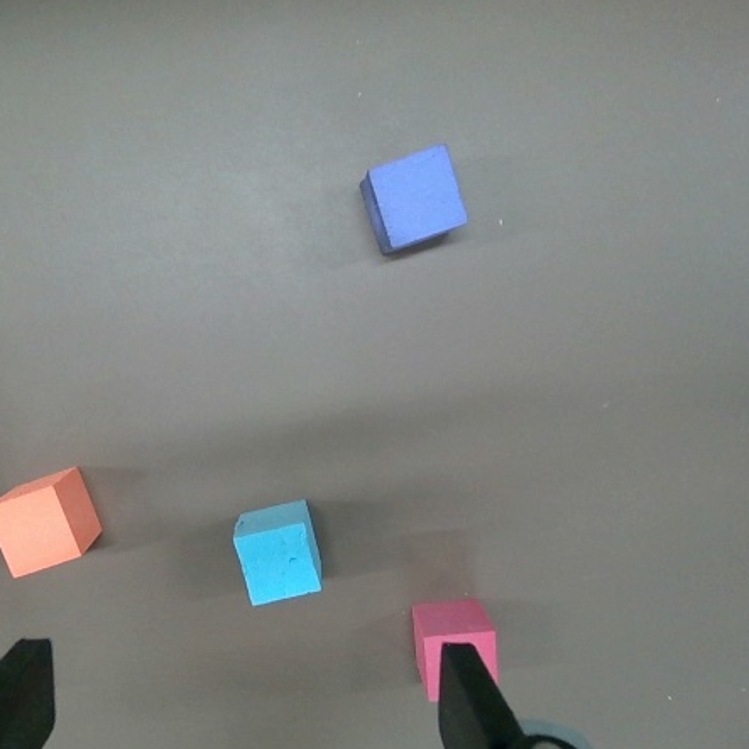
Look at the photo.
<question>Cropping away the half of the image without the orange cube seen at x=46, y=521, which half would be kept, right or left?</question>
<answer>left</answer>
<question>If this photo is mirrored horizontally, which side of the sky-blue block seen at x=276, y=536 will the orange cube seen at x=46, y=521 be on, right or left?</question>
<answer>right</answer>
